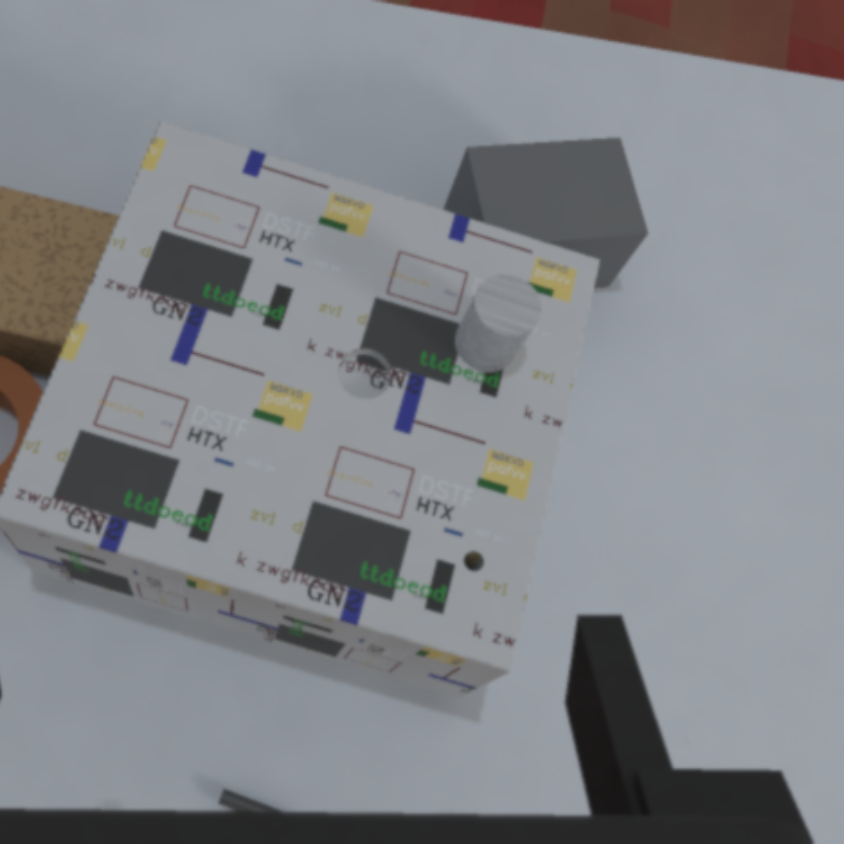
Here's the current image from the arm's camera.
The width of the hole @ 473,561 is 0.5 cm.
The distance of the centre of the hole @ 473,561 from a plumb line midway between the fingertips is 6.9 cm.
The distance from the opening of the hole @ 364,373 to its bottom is 0.4 cm.
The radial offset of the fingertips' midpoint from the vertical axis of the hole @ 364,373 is 9.6 cm.
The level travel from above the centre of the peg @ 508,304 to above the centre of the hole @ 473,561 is 6.3 cm.
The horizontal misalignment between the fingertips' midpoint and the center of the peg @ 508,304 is 12.0 cm.
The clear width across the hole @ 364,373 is 1.5 cm.
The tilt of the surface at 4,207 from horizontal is 0°.
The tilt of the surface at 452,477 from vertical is 90°.
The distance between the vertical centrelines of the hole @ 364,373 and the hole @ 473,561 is 5.9 cm.
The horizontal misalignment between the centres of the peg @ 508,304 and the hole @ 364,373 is 3.7 cm.
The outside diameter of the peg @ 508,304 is 1.8 cm.
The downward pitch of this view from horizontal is 67°.
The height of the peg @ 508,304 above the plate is 2.4 cm.
